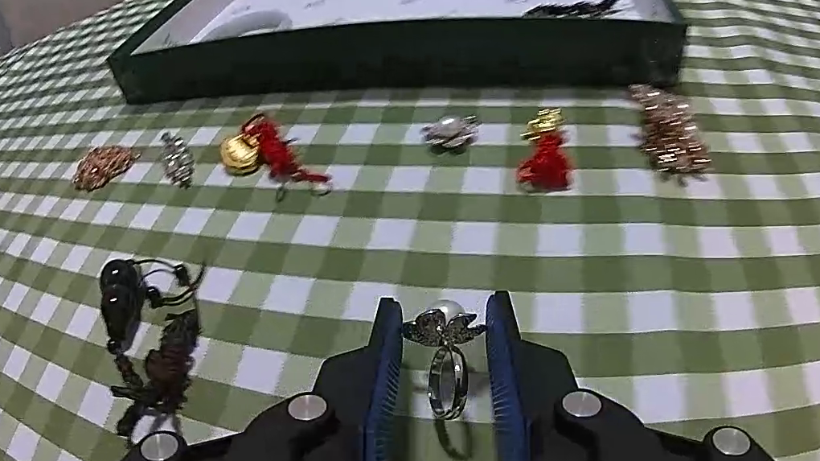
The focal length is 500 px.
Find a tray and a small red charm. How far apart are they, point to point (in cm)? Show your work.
Tray: at (395, 5), depth ≈ 32.1 cm
Small red charm: at (547, 171), depth ≈ 18.0 cm
Difference in the image plane ≈ 13.9 cm
Depth difference = 32.1 - 18.0 = 14.1 cm
Total distance = √(difference in the image plane² + depth difference²) = √(13.9² + 14.1²) = 19.8 cm
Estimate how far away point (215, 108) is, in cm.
25.0
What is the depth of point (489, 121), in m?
0.215
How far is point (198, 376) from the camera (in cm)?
13.4
